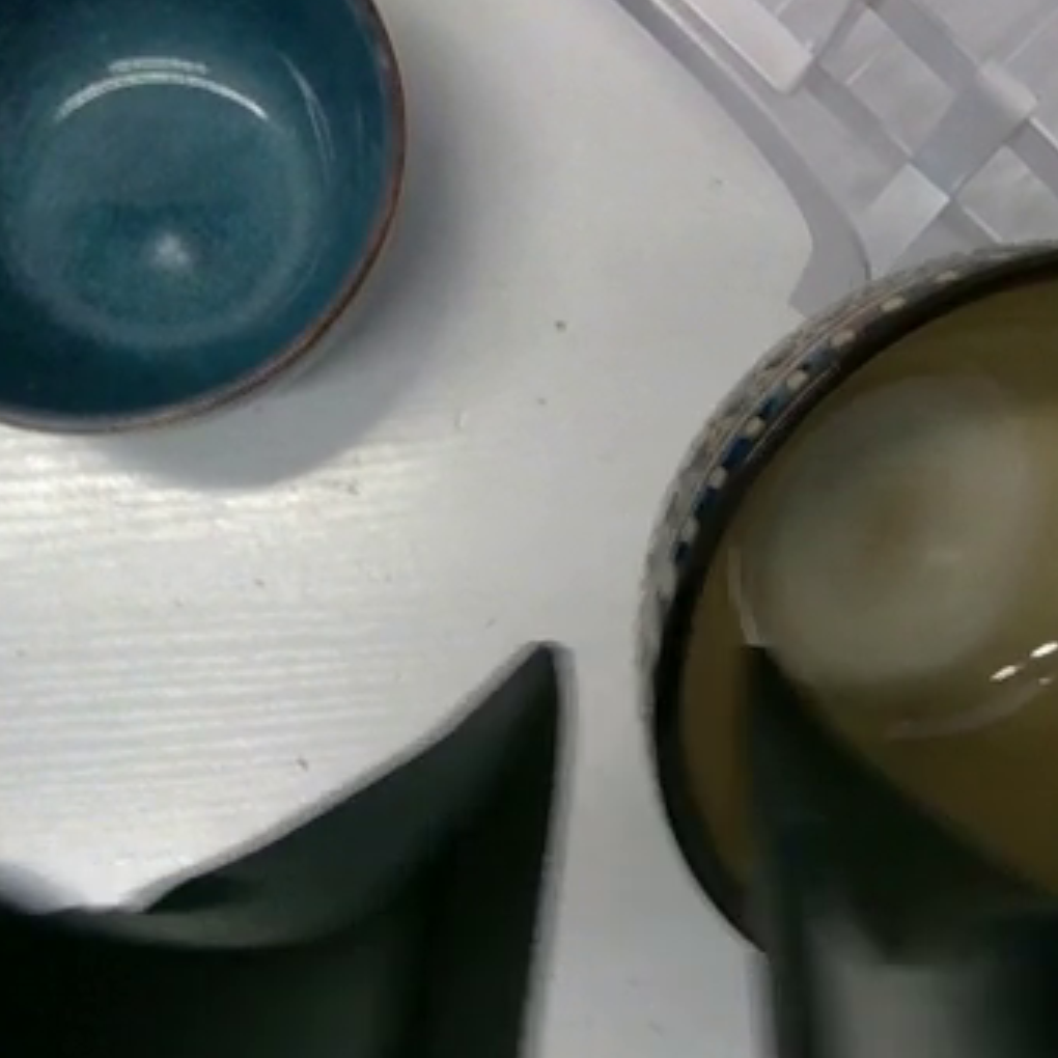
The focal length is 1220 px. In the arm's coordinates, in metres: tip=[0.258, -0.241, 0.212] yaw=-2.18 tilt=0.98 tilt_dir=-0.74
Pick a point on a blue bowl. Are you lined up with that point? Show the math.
Blue bowl: at (85, 113)
Going straight down, the gripper lands at: (650, 669)
Gap right in the image ≈ -0.129 m
Gap up in the image ≈ 0.143 m
Image right, in the arm's axes = (cos(yaw), sin(yaw)) = (cos(-2.18), sin(-2.18)) = (-0.572, -0.820)
Image up, in the arm's axes = (-sin(yaw), cos(yaw)) = (0.820, -0.572)
Move = gap right * image right + gap up * image up = -0.129 * (-0.572, -0.820) + 0.143 * (0.820, -0.572) = (0.191, 0.024) m
Goal = tip + move = (0.258, -0.241) + (0.191, 0.024) = (0.449, -0.217) m
Length of the move = sqrt(0.191^2 + 0.024^2) = 0.193 m
Lined up (within 0.02 m)? 0.193 >= 0.02, so no
